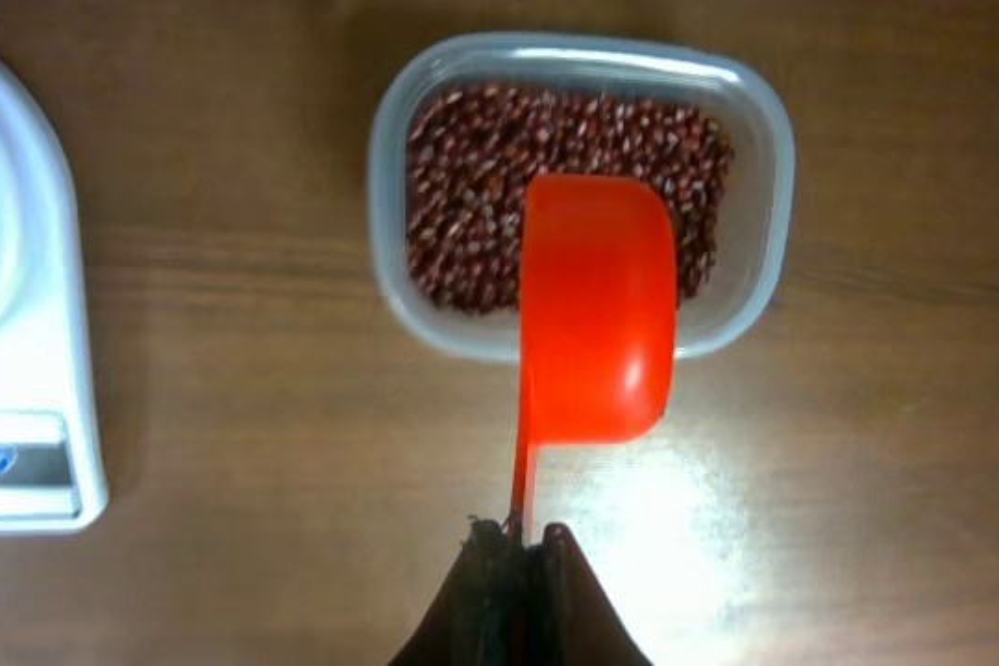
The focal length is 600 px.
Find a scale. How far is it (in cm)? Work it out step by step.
Position in the image: (24, 478)
Endpoints: (25, 91), (25, 531)
Size in the image = 531 - 91 = 440 px
Physical size ≈ 19.3 cm
Distance from the camera = focal length × physical size / size in the image = 600 × 19.3 / 440 = 26.3 cm
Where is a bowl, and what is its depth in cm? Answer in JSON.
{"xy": [624, 67], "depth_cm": 21.6}
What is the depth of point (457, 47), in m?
0.204
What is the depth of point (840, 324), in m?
0.340
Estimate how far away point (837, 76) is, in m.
0.307
